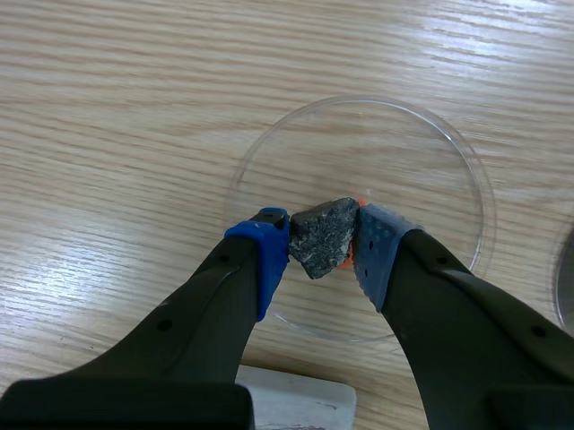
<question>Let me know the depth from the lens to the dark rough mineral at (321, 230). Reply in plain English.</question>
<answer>From the viewpoint of this photo, the dark rough mineral at (321, 230) is 13.1 cm away.</answer>
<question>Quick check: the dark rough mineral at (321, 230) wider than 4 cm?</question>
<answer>no</answer>
